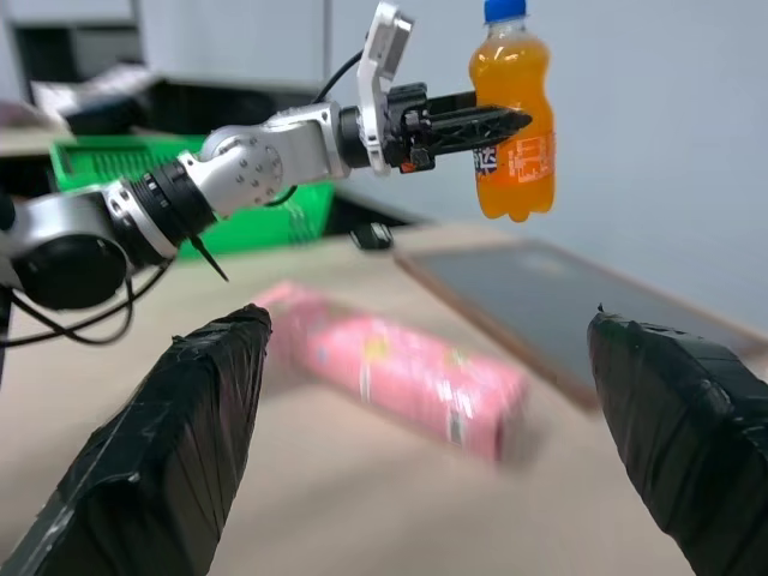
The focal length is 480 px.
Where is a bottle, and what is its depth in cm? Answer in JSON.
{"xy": [510, 63], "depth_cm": 32.1}
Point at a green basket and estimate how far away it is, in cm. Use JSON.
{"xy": [89, 161], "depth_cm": 74.3}
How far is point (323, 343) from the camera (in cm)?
40.8
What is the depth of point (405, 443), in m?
0.337
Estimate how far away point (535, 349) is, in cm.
46.8
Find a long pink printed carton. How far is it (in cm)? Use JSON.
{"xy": [457, 395], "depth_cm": 34.0}
